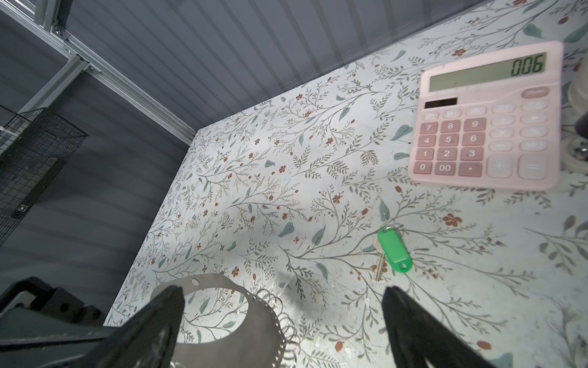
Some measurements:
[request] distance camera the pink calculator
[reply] About 22.4 cm.
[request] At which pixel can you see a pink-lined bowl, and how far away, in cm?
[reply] The camera can't see the pink-lined bowl from here.
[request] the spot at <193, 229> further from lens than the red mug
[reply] This photo doesn't show any red mug.
